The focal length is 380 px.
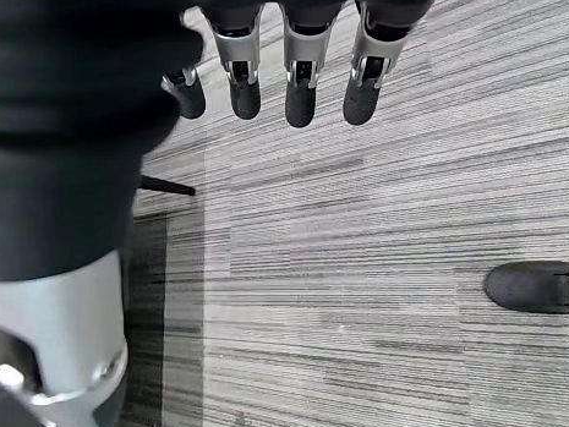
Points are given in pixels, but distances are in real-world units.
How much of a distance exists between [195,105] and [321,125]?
58.4 centimetres

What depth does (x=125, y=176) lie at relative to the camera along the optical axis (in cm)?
7.0

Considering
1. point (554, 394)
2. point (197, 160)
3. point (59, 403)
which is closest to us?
point (59, 403)

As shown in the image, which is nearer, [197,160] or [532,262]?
[532,262]

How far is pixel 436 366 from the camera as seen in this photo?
579 millimetres

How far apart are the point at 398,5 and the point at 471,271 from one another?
539 millimetres

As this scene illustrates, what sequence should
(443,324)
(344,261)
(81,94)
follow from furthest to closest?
(344,261)
(443,324)
(81,94)

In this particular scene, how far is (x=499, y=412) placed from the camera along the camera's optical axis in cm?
52.9

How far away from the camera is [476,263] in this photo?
561 millimetres

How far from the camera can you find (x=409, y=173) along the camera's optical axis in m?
0.63

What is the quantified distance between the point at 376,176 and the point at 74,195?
62.9 cm

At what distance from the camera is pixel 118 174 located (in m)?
0.07

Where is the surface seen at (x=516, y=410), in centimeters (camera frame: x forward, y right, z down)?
(51.9, 30.1, 25.6)

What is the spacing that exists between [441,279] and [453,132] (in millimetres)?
222

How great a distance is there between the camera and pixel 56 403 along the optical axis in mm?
77

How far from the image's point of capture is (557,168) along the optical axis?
519 millimetres

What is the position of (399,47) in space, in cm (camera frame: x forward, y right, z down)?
(13.2, 3.9, -5.6)

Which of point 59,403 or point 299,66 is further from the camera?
point 299,66

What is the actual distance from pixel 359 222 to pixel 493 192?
0.20 m

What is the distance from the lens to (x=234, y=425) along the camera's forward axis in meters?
0.78

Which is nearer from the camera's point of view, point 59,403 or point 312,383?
point 59,403

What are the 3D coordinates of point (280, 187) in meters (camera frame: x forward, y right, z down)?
(0.774, -0.008, -0.051)

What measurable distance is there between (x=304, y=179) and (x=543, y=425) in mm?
502
